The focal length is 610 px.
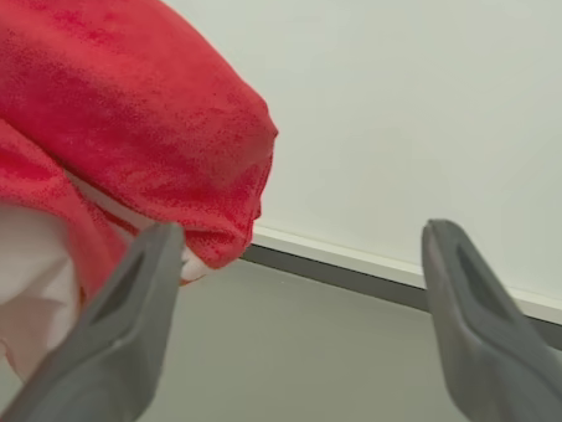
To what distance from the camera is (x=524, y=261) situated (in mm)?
646

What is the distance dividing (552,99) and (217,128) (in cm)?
47.2

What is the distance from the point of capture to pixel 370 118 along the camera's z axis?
66.5cm

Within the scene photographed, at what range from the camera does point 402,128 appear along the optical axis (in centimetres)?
64.7

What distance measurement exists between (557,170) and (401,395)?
0.301m

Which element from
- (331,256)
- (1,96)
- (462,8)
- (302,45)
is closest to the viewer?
(1,96)

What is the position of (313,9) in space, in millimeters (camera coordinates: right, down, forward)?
(36, -213, 636)

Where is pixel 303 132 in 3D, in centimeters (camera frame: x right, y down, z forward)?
(2.9, -9.8, 73.0)

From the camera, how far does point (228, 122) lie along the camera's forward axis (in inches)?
6.37

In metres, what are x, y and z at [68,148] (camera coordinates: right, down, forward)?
(-0.050, -0.015, 0.148)

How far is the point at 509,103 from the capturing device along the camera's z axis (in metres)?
0.567

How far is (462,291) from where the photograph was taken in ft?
0.287

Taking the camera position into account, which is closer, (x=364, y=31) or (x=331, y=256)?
(x=364, y=31)

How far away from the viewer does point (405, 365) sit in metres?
0.707

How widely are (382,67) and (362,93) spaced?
1.60 inches

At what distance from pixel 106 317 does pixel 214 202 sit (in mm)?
83

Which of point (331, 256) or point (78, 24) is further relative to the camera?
point (331, 256)

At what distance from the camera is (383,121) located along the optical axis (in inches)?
25.79

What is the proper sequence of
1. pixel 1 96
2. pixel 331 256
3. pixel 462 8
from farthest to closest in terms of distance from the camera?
pixel 331 256, pixel 462 8, pixel 1 96

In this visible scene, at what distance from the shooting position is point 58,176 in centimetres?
14.3

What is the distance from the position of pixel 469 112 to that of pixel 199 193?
0.485 metres

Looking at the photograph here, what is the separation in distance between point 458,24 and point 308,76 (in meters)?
0.186

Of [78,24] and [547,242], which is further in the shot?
[547,242]
